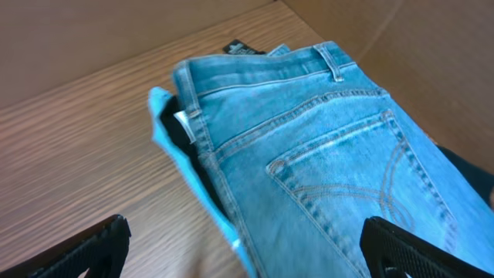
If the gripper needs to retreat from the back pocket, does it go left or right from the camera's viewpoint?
left
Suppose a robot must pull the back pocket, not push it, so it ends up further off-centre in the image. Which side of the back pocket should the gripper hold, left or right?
right
